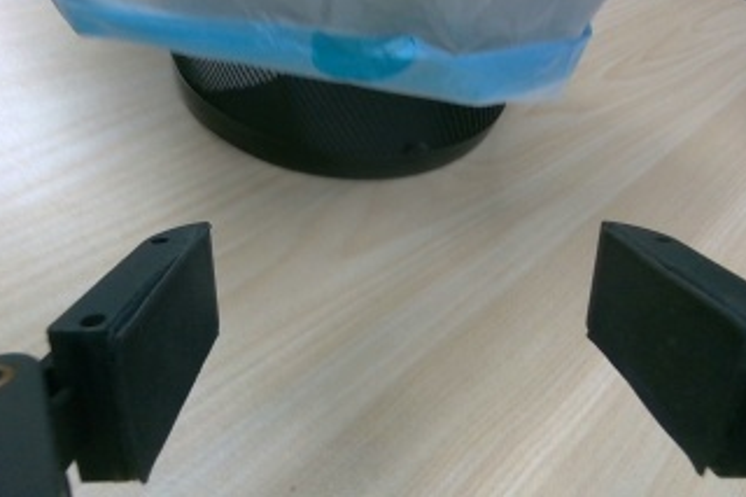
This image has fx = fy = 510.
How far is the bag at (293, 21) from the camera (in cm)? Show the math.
Actual span ≈ 16.7 cm
Endpoints: (71, 21), (588, 21)
Span in pixels = 588 − 71 = 517 px
Distance = focal length × actual span ÷ span in pixels = 510 × 16.7 ÷ 517 = 16.5 cm
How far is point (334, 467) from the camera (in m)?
0.158
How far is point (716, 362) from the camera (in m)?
0.070
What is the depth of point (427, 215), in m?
0.235
